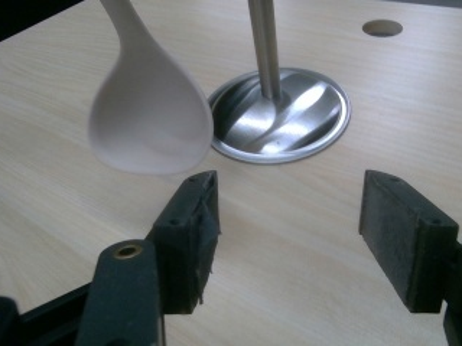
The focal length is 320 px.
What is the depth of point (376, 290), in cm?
19.4
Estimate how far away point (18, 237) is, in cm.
25.3
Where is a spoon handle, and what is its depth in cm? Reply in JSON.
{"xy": [133, 35], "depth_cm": 16.3}
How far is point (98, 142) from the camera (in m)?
0.19
